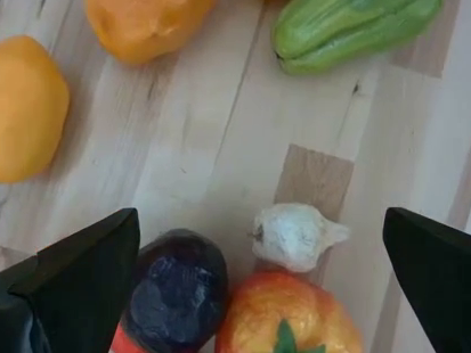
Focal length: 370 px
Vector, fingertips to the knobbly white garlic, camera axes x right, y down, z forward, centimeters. (2.6, 2.2, 9.3)
